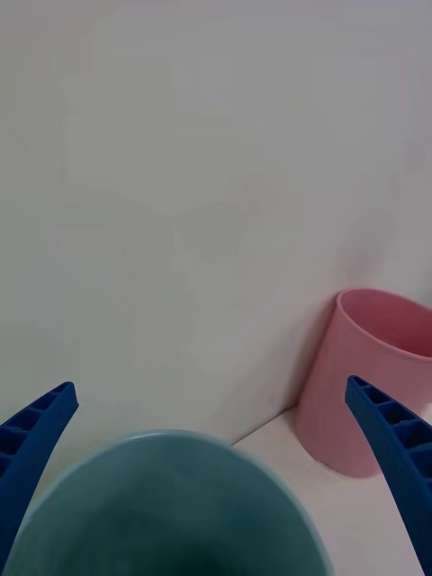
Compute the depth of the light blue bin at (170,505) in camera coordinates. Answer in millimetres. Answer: 267 millimetres from the camera.
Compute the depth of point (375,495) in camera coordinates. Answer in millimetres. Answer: 477 millimetres from the camera.
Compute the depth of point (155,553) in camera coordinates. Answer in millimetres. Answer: 282 millimetres from the camera.
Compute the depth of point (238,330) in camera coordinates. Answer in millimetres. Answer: 381 millimetres from the camera.
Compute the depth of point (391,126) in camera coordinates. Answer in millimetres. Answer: 376 millimetres from the camera.
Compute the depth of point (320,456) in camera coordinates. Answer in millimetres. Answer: 502 millimetres from the camera.
